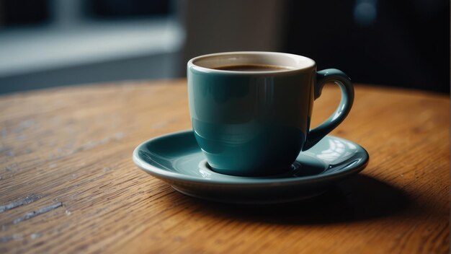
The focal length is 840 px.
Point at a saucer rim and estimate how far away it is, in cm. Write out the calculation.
Pixel: (245, 179)
Endpoints: (135, 164), (364, 168)
Span in pixels = sqrt((364 - 135)^2 + (168 - 164)^2) = 229 px
True span ≈ 13.2 cm
Depth = focal length * true span / span in pixels = 840 * 13.2 / 229 = 48.4 cm
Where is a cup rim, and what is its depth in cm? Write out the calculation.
Pixel: (290, 68)
Endpoints: (186, 64), (315, 63)
Span in pixels = sqrt((315 - 186)^2 + (64 - 63)^2) = 129 px
True span ≈ 8.1 cm
Depth = focal length * true span / span in pixels = 840 * 8.1 / 129 = 52.7 cm
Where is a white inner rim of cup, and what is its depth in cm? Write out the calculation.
Pixel: (253, 60)
Endpoints: (189, 61), (313, 61)
Span in pixels = 313 - 189 = 124 px
True span ≈ 8.2 cm
Depth = focal length * true span / span in pixels = 840 * 8.2 / 124 = 55.5 cm
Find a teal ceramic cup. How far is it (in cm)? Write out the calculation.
Pixel: (259, 109)
Endpoints: (191, 117), (353, 99)
Span in pixels = sqrt((353 - 191)^2 + (117 - 99)^2) = 163 px
True span ≈ 9.9 cm
Depth = focal length * true span / span in pixels = 840 * 9.9 / 163 = 51.0 cm
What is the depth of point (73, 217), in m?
0.474
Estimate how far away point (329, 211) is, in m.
0.484
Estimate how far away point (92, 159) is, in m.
0.586
